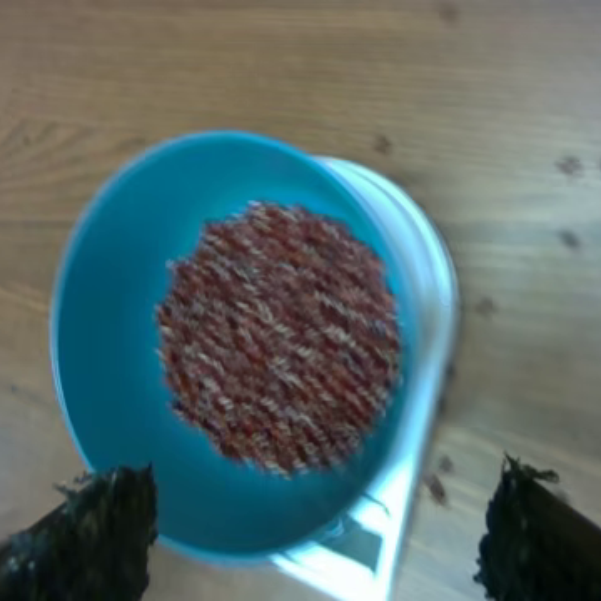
Prompt: What is the distance between the camera and the blue scoop? (Unit: m) Answer in a sentence.
Response: The depth is 0.236 meters.

Prompt: How far away is the scale at (344, 565) from the hand's fingertips? (Unit: m) Tell me briefly.
Response: Looks like 0.215 meters.

Prompt: The blue scoop, left or right of the fingertips, and how much? (Unit: m) Answer in a sentence.
Response: It's 0.040 meters to the left.

Prompt: To point directly at the blue scoop, which way does the arm need to shift in the wrist camera view, upward or downward? Tell me briefly.
Response: Down, as the camera sees it.

